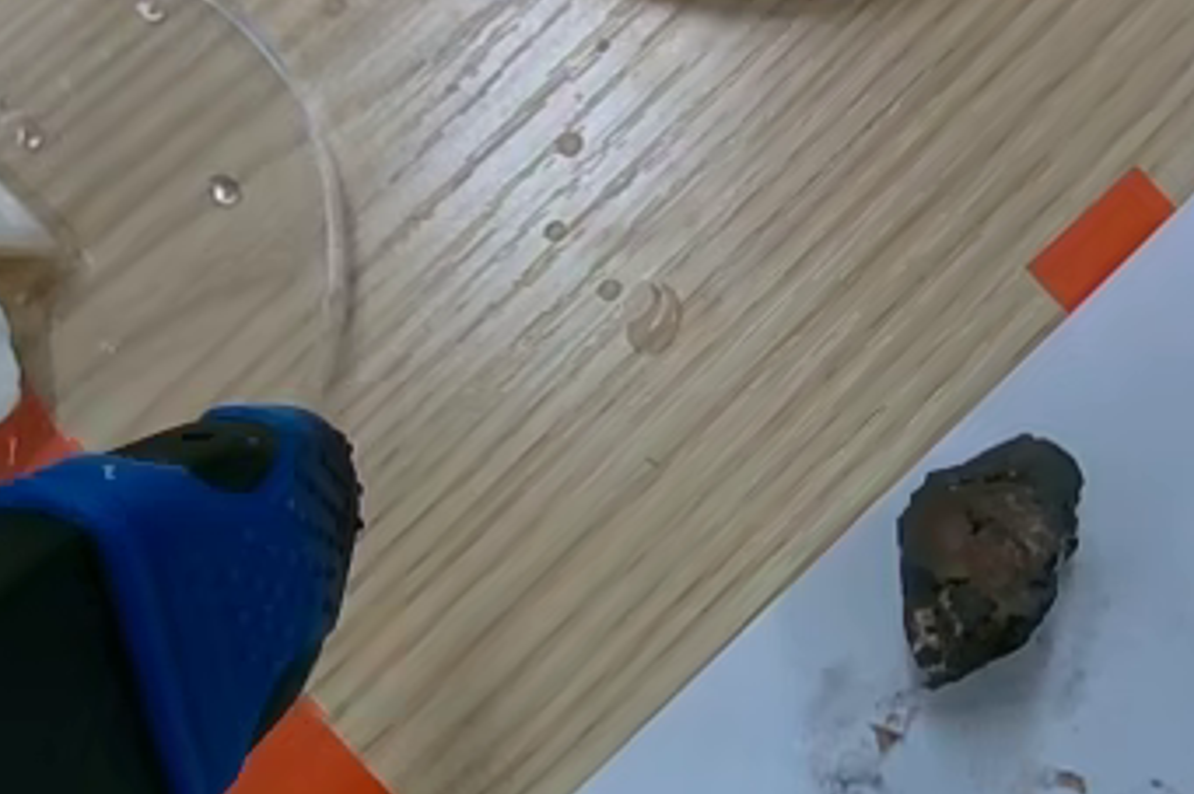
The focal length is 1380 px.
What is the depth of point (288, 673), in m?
0.104
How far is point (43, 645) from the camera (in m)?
0.080
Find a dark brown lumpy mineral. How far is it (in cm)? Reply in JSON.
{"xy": [985, 554], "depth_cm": 14.0}
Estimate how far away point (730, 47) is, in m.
0.170
